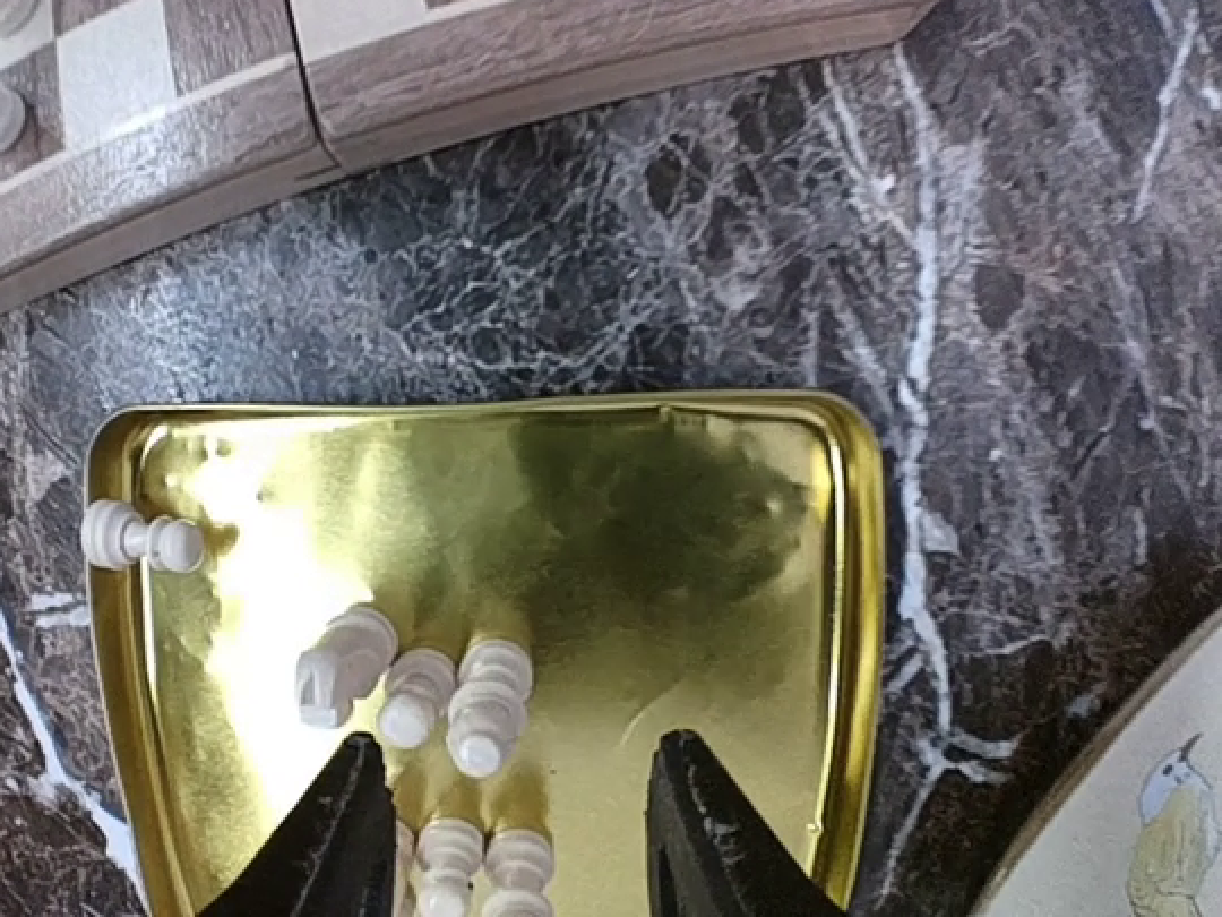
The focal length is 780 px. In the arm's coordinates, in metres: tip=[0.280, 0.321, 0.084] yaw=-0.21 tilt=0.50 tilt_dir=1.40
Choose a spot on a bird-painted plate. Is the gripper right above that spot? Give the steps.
Bird-painted plate: at (1119, 816)
Where the gripper would land: (529, 630)
Gap right in the picture ~ 0.163 m
Gap up in the picture ~ -0.069 m
Picture right, in the arm's axes = (cos(yaw), sin(yaw)) = (cos(-0.21), sin(-0.21)) = (0.978, -0.208)
Picture up, in the arm's axes = (-sin(yaw), cos(yaw)) = (0.208, 0.978)
Move = gap right * picture right + gap up * picture up = 0.163 * (0.978, -0.208) + (-0.069) * (0.208, 0.978) = (0.145, -0.101) m
Goal = tip + move = (0.280, 0.321) + (0.145, -0.101) = (0.425, 0.220) m
Distance to move = sqrt(0.145**2 + (-0.101)**2) = 0.177 m
Lined up (within 0.02 m)? 0.177 >= 0.02, so no
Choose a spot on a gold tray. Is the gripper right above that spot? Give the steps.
Gold tray: at (677, 544)
Where the gripper would land: (529, 630)
Gap right in the picture ~ 0.032 m
Gap up in the picture ~ 0.019 m
Picture right, in the arm's axes = (cos(yaw), sin(yaw)) = (cos(-0.21), sin(-0.21)) = (0.978, -0.208)
Picture up, in the arm's axes = (-sin(yaw), cos(yaw)) = (0.208, 0.978)
Move = gap right * picture right + gap up * picture up = 0.032 * (0.978, -0.208) + 0.019 * (0.208, 0.978) = (0.035, 0.012) m
Goal = tip + move = (0.280, 0.321) + (0.035, 0.012) = (0.315, 0.333) m
Distance to move = sqrt(0.035**2 + 0.012**2) = 0.037 m
Lined up (within 0.02 m)? 0.037 >= 0.02, so no
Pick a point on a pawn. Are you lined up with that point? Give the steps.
Pawn: at (118, 537)
Where the gripper would land: (529, 630)
Gap right in the picture ~ -0.090 m
Gap up in the picture ~ 0.020 m
Picture right, in the arm's axes = (cos(yaw), sin(yaw)) = (cos(-0.21), sin(-0.21)) = (0.978, -0.208)
Picture up, in the arm's axes = (-sin(yaw), cos(yaw)) = (0.208, 0.978)
Move = gap right * picture right + gap up * picture up = -0.090 * (0.978, -0.208) + 0.020 * (0.208, 0.978) = (-0.084, 0.038) m
Goal = tip + move = (0.280, 0.321) + (-0.084, 0.038) = (0.196, 0.359) m
Distance to move = sqrt((-0.084)**2 + 0.038**2) = 0.092 m
Lined up (within 0.02 m)? 0.092 >= 0.02, so no
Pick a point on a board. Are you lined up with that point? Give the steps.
Board: at (279, 12)
Where the gripper would land: (529, 630)
Gap right in the picture ~ -0.051 m
Gap up in the picture ~ 0.131 m
Picture right, in the arm's axes = (cos(yaw), sin(yaw)) = (cos(-0.21), sin(-0.21)) = (0.978, -0.208)
Picture up, in the arm's axes = (-sin(yaw), cos(yaw)) = (0.208, 0.978)
Move = gap right * picture right + gap up * picture up = -0.051 * (0.978, -0.208) + 0.131 * (0.208, 0.978) = (-0.023, 0.139) m
Goal = tip + move = (0.280, 0.321) + (-0.023, 0.139) = (0.257, 0.460) m
Distance to move = sqrt((-0.023)**2 + 0.139**2) = 0.141 m
Lined up (within 0.02 m)? 0.141 >= 0.02, so no
